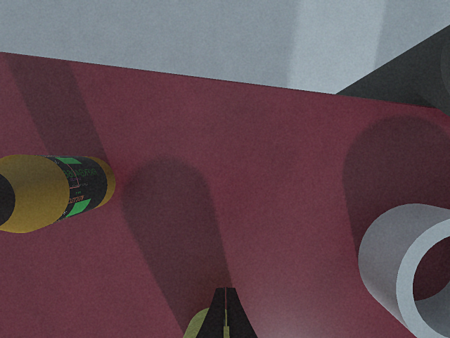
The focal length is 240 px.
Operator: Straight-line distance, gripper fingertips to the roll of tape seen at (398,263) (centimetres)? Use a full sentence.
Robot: The gap from the gripper tips to the roll of tape seen at (398,263) is around 12.8 cm.
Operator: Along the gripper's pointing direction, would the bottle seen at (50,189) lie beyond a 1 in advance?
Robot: Nope.
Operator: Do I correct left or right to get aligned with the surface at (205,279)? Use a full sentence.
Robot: With the gripper as reference, the surface at (205,279) sits to the left.
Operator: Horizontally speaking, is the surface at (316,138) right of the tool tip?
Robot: Yep.
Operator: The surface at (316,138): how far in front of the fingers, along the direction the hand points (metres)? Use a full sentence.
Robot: In the pointing direction, the distance still to close between the jaws and the surface at (316,138) is 0.090 m.
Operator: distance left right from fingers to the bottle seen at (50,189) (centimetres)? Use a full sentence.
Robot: The lateral shift required before the jaws line up with the bottle seen at (50,189) is 9.8 cm left.
